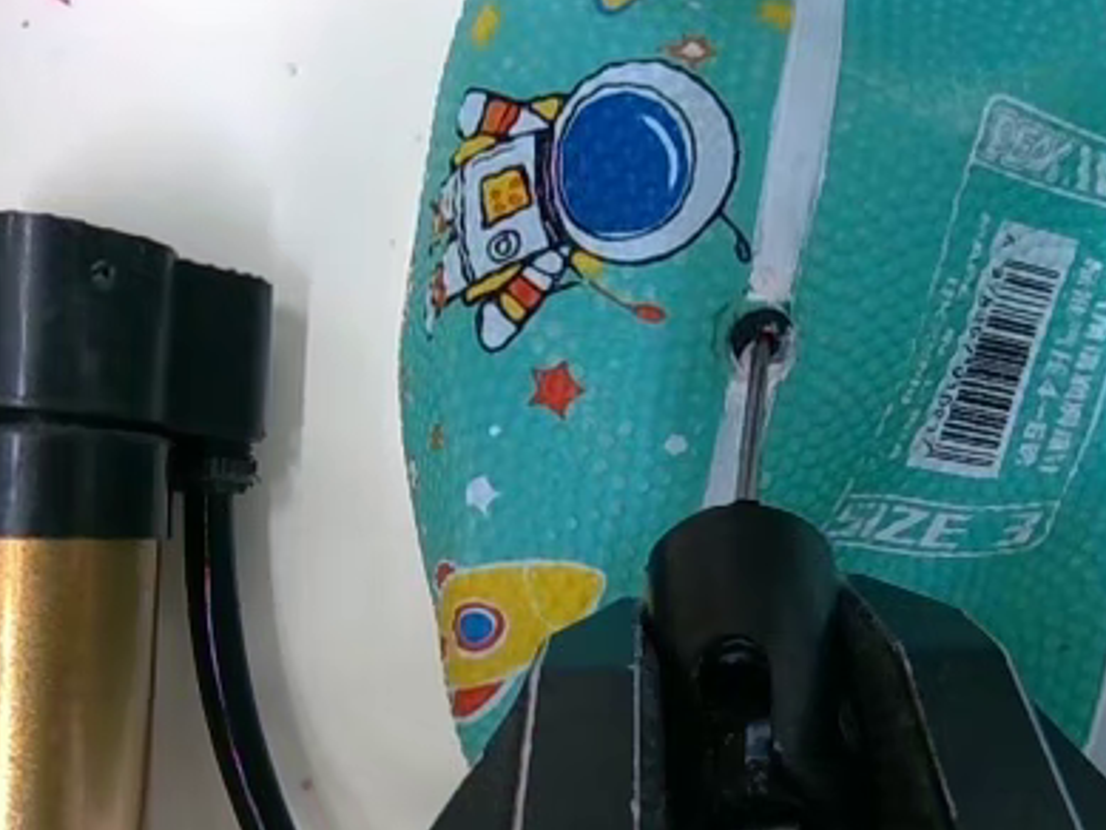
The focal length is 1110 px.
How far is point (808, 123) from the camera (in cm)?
11.4
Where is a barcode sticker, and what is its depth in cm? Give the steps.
Location: (962, 442)
Edge pixels: (950, 474), (1034, 232)
Apparent span = sqrt((1034 - 950)**2 + (474 - 232)**2) = 256 px
Physical span ~ 2.8 cm
Depth = focal length * physical span / apparent span = 1110 * 2.8 / 256 = 12.1 cm
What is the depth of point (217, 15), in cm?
15.9
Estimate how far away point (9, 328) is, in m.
0.130
